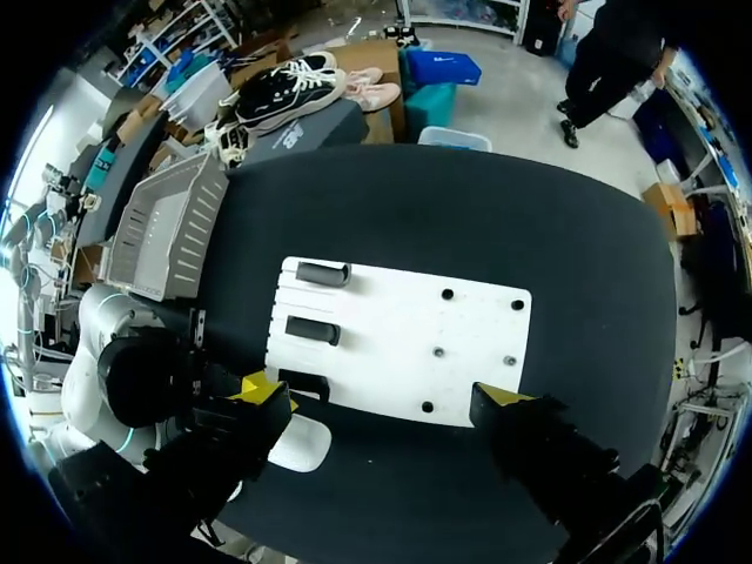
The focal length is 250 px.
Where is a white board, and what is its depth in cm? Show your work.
Position in the image: (384, 369)
Opposite edges: (386, 415), (407, 272)
Size in the image = sqrt((407 - 386)^2 + (415 - 272)^2) = 145 px
Actual size: about 15.9 cm
Depth = focal length * actual size / size in the image = 250 * 15.9 / 145 = 27.4 cm
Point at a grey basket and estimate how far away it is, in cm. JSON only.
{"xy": [179, 232], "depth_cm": 25.9}
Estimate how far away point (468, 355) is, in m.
0.245
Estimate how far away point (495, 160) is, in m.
0.281
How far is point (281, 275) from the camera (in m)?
0.291
